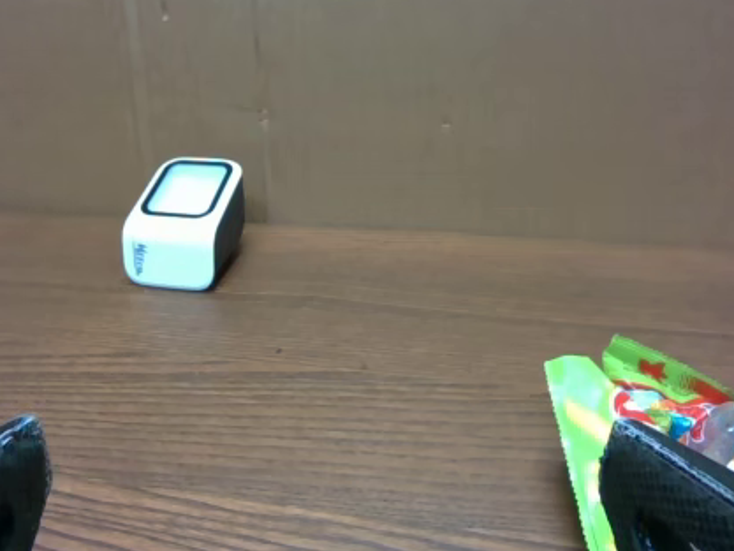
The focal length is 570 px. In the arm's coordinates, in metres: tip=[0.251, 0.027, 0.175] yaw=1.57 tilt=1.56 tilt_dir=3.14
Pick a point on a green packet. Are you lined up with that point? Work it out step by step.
Green packet: pixel (641, 388)
Where the gripper would land if lowered vertically: below the image
Offset right in the image ≈ 0.176 m
Offset up in the image ≈ 0.182 m
Image right, in the arm's axes = (cos(yaw), sin(yaw)) = (cos(1.57), sin(1.57)) = (0.001, 1.000)
Image up, in the arm's axes = (-sin(yaw), cos(yaw)) = (-1.000, 0.001)
Move = offset right × image right + offset up × image up = 0.176 × (0.001, 1.000) + 0.182 × (-1.000, 0.001) = (-0.182, 0.176) m
Target = tip + move = (0.251, 0.027) + (-0.182, 0.176) = (0.069, 0.203) m
Length of the move = √((-0.182)² + 0.176²) = 0.253 m
Lined up (within 0.02 m)? 0.253 ≥ 0.02, so no
